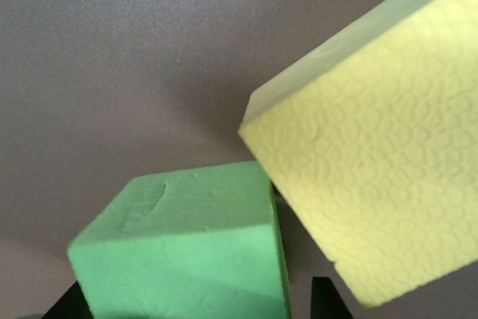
Operator: What about the yellow block at (392, 146), within 20 centimetres of the jaw tips? (Y/N)
Robot: Y.
Operator: depth of the green block at (181, 239)
Use centimeters.
Robot: 9.6
Operator: How should I move — left/right, up/down — so the gripper aims at the green block at (181, 239)? Use centimeters. Count right and up as positive.
Robot: -0.2, +4.6
